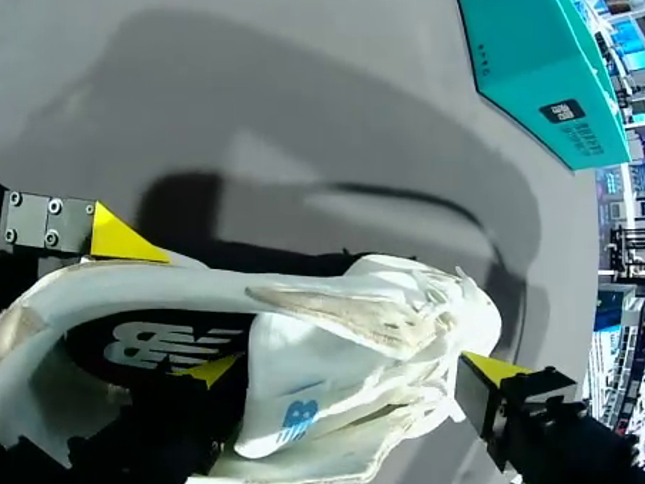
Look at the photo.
Find the difference in distance from the camera, the dark insole seen at (x=164, y=343) versus the spot at pixel (x=97, y=292). Reply in plain English.
Answer:
The dark insole seen at (x=164, y=343) is more remote from the camera than the spot at pixel (x=97, y=292) by 35 millimeters.
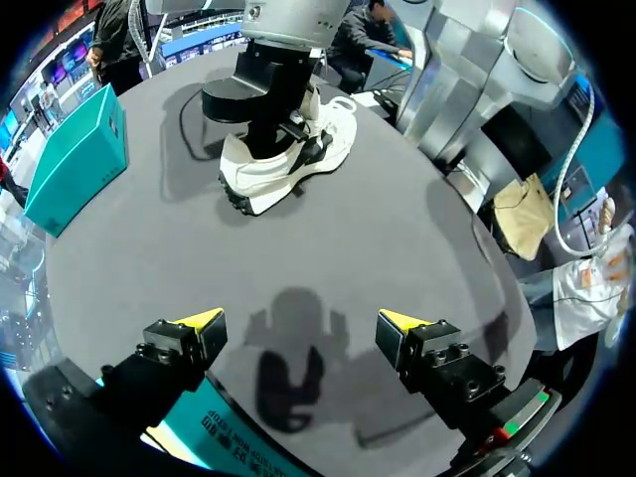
Find the difference in distance from the camera, the spot at pixel (x=188, y=147) versus the spot at pixel (x=143, y=254). Reply in plain English.
Answer:
The spot at pixel (x=188, y=147) is more remote from the camera than the spot at pixel (x=143, y=254) by 94 millimeters.
